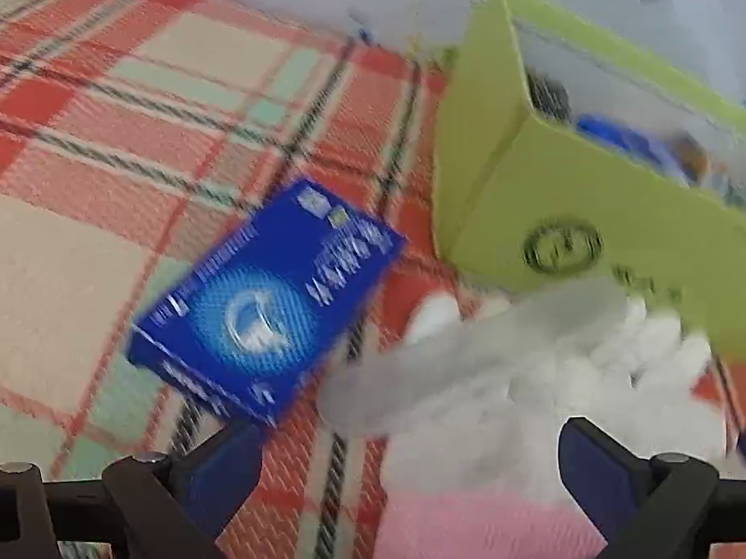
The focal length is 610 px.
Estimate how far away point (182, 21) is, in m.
0.345
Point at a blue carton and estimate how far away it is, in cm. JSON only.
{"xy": [241, 332], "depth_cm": 19.2}
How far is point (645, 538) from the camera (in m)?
0.073
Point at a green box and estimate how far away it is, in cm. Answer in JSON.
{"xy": [538, 203], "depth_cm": 24.4}
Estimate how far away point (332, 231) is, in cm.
23.9
